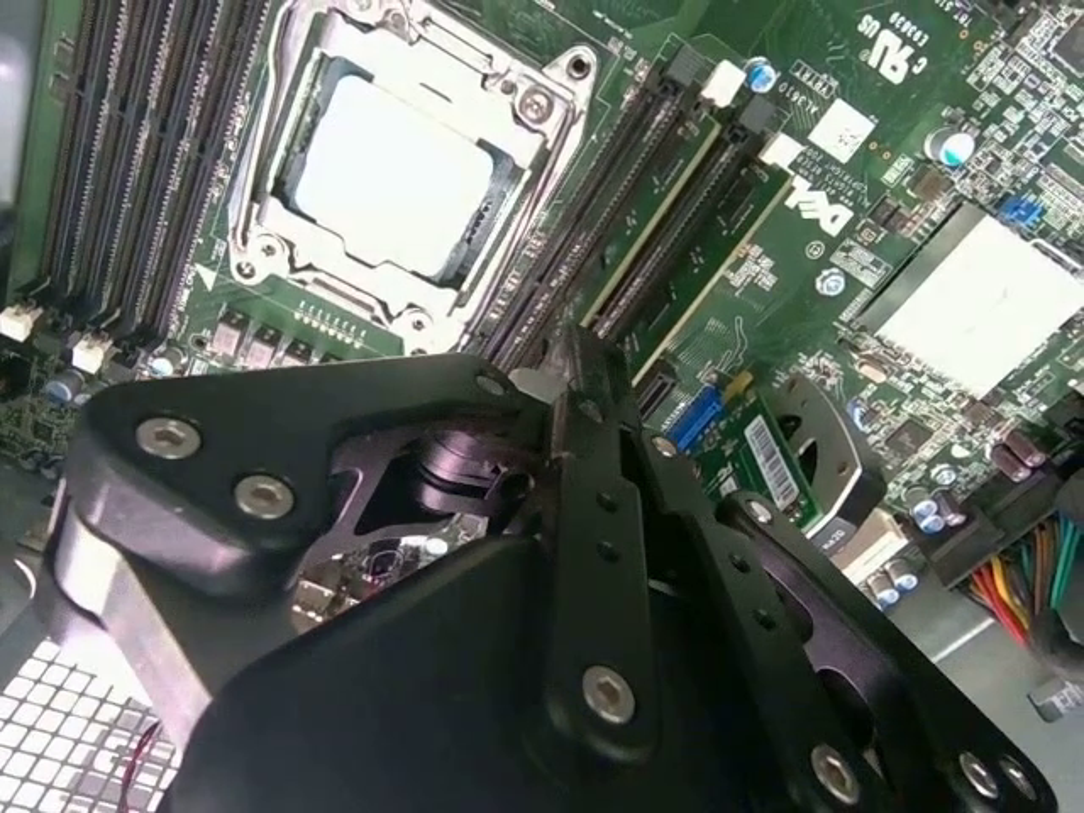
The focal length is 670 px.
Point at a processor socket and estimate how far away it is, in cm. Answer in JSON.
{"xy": [409, 148], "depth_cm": 17.0}
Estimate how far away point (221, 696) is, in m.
0.056
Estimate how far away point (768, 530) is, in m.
0.118
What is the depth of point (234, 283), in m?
0.198
